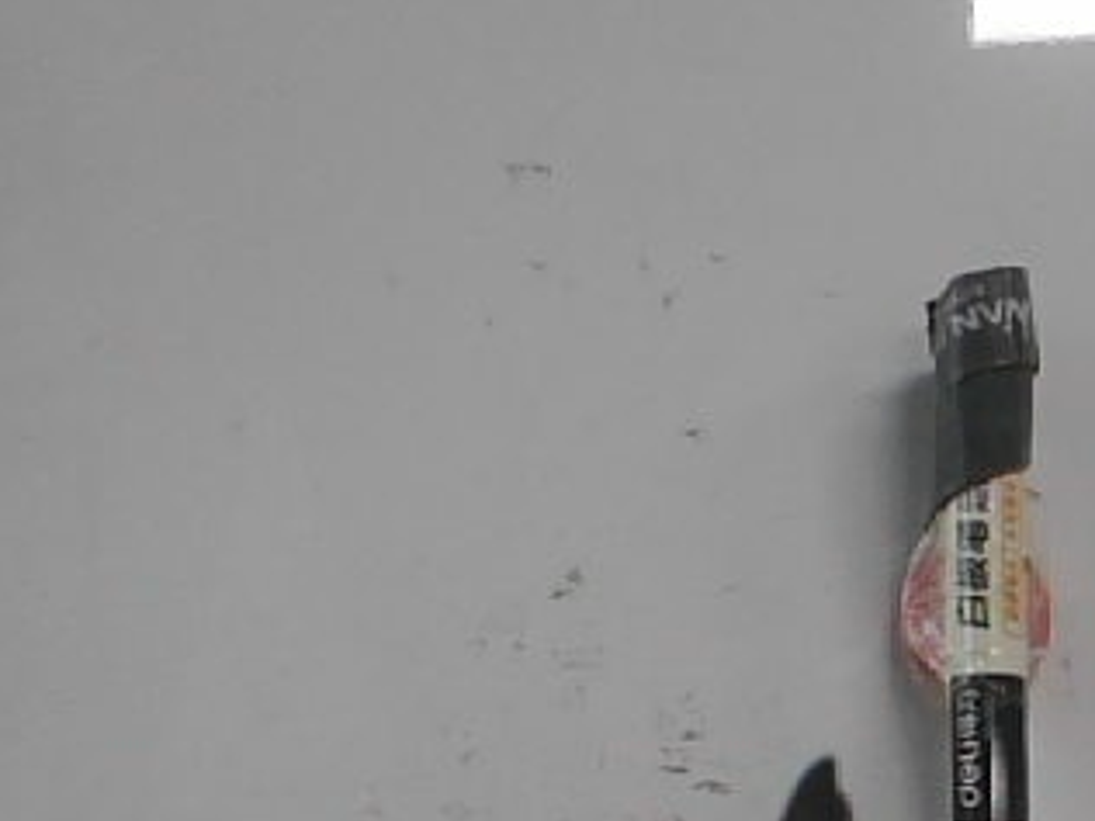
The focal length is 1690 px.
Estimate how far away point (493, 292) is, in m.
0.360
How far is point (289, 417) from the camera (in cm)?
35.5
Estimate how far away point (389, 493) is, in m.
0.351
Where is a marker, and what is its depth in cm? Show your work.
Location: (971, 597)
Edges: (906, 632), (1044, 632)
Size in the image = 1044 - 906 = 138 px
Physical size ~ 2.7 cm
Distance = focal length * physical size / size in the image = 1690 * 2.7 / 138 = 33.1 cm
